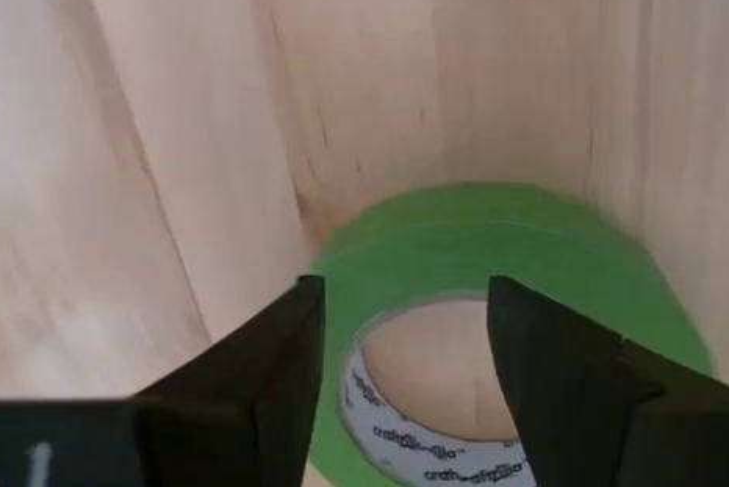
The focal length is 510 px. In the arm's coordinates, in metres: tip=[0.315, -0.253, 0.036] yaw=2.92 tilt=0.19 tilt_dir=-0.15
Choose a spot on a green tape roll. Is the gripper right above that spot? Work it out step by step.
Green tape roll: pixel (448, 235)
Where the gripper would land: (418, 266)
Error right in the picture ≈ 0.007 m
Error up in the picture ≈ 0.009 m
Picture right, in the arm's axes = (cos(yaw), sin(yaw)) = (cos(2.92), sin(2.92)) = (-0.976, 0.220)
Picture up, in the arm's axes = (-sin(yaw), cos(yaw)) = (-0.220, -0.976)
Move = error right × picture right + error up × picture up = 0.007 × (-0.976, 0.220) + 0.009 × (-0.220, -0.976) = (-0.009, -0.007) m
New position = tip + move = (0.315, -0.253) + (-0.009, -0.007) = (0.306, -0.260) m
Distance to move = √((-0.009)² + (-0.007)²) = 0.011 m
Lined up (within 0.02 m)? 0.011 < 0.02, so yes
